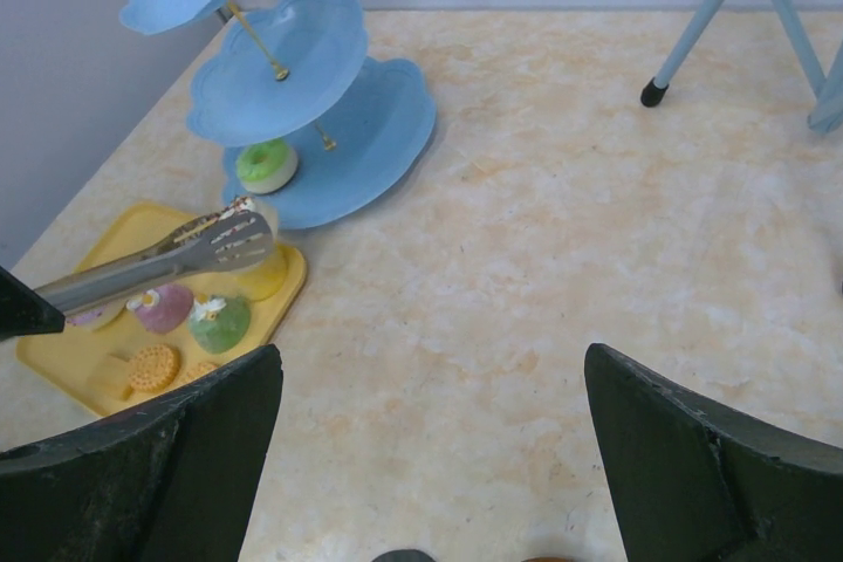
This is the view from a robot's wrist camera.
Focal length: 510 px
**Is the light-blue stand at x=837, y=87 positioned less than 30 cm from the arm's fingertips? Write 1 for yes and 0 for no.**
0

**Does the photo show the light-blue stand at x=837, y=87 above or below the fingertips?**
above

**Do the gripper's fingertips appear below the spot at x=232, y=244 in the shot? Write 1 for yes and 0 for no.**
1

